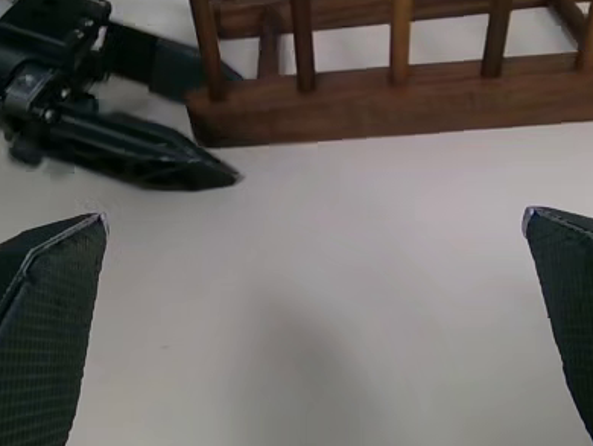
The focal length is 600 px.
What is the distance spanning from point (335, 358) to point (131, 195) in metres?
0.11

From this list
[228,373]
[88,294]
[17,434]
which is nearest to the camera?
[17,434]

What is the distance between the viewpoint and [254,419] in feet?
0.54

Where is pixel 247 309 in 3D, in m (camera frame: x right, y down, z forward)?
(-0.016, 0.027, 0.190)

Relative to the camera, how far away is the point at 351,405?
0.537 ft

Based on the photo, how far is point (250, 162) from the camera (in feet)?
0.79

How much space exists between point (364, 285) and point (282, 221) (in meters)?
0.04

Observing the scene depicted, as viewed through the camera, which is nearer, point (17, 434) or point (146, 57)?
point (17, 434)

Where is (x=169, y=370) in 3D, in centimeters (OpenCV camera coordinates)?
(-3.7, 4.3, 17.6)

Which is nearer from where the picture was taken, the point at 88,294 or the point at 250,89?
the point at 88,294

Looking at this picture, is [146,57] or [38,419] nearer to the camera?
[38,419]

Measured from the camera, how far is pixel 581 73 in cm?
22.7

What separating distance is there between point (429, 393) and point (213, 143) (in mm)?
137

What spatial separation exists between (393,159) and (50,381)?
17.5 centimetres

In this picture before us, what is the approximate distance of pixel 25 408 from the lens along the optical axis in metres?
0.07

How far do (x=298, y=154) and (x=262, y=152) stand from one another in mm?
15

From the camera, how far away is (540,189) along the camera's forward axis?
209mm

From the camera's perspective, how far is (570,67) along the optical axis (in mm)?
231

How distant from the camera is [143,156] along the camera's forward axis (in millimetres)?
228

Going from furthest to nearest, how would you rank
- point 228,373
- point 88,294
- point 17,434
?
point 228,373, point 88,294, point 17,434

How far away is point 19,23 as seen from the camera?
8.79 inches

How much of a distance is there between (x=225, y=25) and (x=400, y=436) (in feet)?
0.77

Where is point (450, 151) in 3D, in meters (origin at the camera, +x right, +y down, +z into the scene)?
(0.058, -0.027, 0.229)
